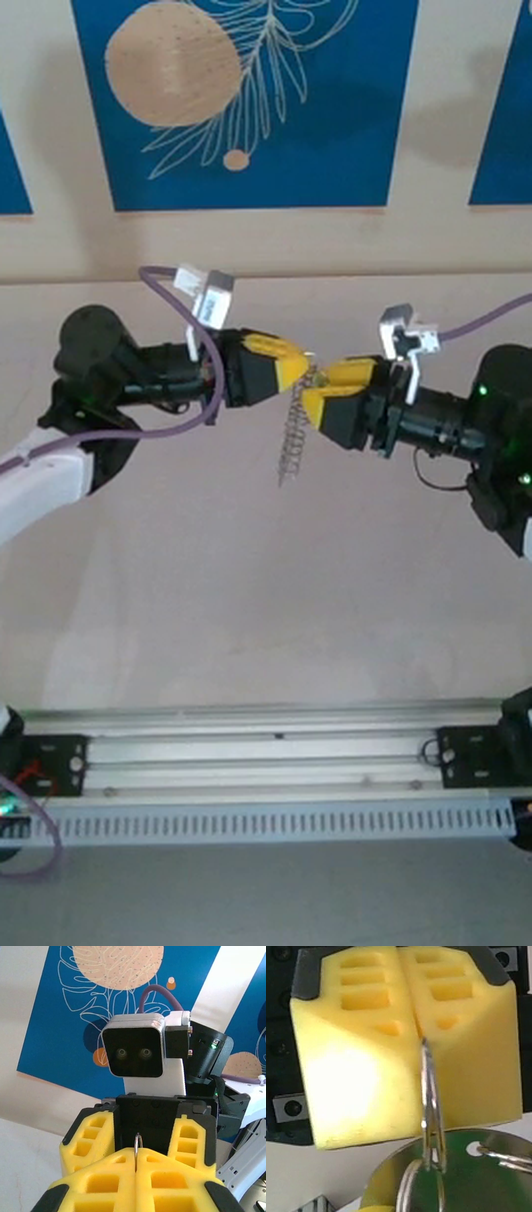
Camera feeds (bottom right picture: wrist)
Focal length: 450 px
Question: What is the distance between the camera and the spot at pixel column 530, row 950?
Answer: 0.752 m

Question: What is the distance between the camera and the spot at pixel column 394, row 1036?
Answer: 0.086 m

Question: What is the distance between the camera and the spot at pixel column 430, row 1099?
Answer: 0.078 m

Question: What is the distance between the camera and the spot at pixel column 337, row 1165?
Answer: 0.825 m

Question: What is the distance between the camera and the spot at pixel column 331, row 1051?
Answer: 0.092 m

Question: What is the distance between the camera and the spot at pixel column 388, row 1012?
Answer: 0.094 m

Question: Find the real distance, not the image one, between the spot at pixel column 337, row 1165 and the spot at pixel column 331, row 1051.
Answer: 0.755 m

